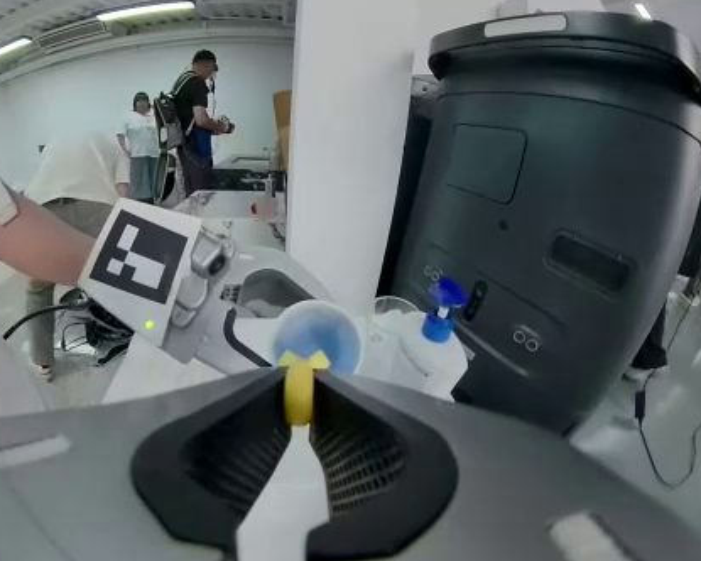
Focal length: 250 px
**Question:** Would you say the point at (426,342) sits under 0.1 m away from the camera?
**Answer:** No.

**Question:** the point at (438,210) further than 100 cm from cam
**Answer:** No.

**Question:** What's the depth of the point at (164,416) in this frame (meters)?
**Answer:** Around 0.056 m.

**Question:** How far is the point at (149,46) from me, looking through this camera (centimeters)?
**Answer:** 188.5 cm.

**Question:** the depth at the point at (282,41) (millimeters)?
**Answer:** It's roughly 2451 mm from the lens.

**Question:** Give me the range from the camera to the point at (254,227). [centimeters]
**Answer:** About 81.3 cm from the camera.

